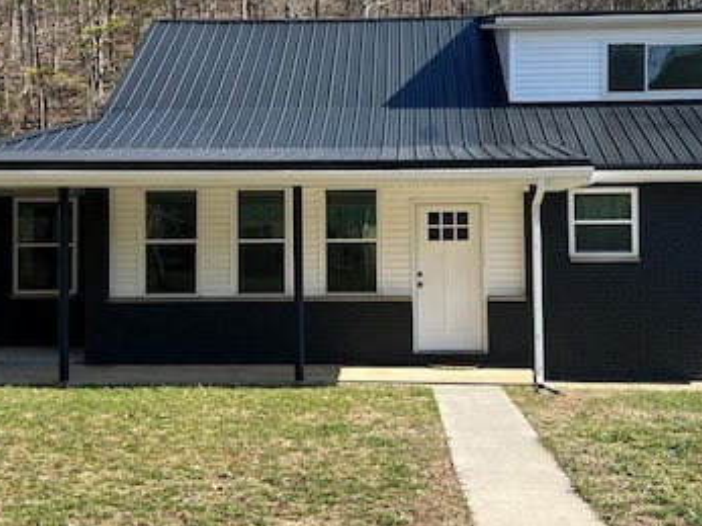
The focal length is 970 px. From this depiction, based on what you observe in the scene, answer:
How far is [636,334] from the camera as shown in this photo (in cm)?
1214

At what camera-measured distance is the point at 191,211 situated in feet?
41.7

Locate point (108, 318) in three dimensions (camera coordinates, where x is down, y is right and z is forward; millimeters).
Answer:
(722, -3163, 12664)

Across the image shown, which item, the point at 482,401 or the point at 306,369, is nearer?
the point at 482,401

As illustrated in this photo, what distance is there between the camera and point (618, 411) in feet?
31.6

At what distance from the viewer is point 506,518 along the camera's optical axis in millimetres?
6147

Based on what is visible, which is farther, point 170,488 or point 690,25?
point 690,25

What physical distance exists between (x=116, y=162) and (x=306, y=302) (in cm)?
318

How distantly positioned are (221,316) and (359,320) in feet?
5.87

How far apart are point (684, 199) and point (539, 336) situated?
8.90 feet

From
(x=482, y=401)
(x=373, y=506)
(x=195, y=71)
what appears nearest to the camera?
(x=373, y=506)

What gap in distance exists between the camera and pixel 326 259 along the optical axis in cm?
1264

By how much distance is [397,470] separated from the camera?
23.5 ft

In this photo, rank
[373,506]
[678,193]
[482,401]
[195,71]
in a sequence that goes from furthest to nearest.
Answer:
1. [195,71]
2. [678,193]
3. [482,401]
4. [373,506]

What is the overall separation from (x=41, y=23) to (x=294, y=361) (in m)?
25.7

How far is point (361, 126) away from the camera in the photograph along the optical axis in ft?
44.2

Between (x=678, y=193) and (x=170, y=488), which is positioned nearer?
(x=170, y=488)

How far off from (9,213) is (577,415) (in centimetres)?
916

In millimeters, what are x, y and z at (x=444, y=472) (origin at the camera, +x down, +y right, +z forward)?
(1552, 691, 7219)

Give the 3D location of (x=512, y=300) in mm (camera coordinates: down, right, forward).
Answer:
(479, 2082, 12444)

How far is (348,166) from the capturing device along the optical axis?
10.7 meters

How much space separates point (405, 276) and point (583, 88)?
13.7 ft

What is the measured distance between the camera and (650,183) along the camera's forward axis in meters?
12.0
